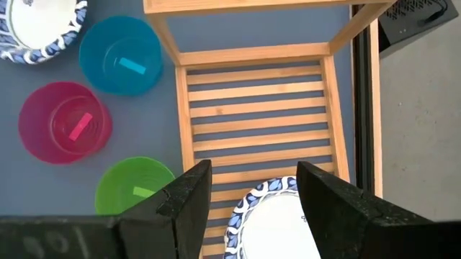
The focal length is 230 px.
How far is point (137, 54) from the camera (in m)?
0.377
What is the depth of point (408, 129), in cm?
138.1
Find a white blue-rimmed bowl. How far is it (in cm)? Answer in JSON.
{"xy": [40, 22], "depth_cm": 37.5}
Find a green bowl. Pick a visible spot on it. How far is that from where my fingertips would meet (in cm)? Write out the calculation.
Where the fingertips would meet: at (254, 169), depth ≈ 10.9 cm
Green bowl: at (140, 175), depth ≈ 35.5 cm
Ahead = object depth − fingertip depth = 35.5 − 10.9 = 24.6 cm
Right of the fingertips ≈ -15.1 cm
Down from the fingertips ≈ 5.2 cm
Straight-line distance = √(ahead² + right² + down²) = √(24.6² + (-15.1)² + 5.2²) = 29.3 cm
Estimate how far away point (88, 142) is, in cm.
35.3
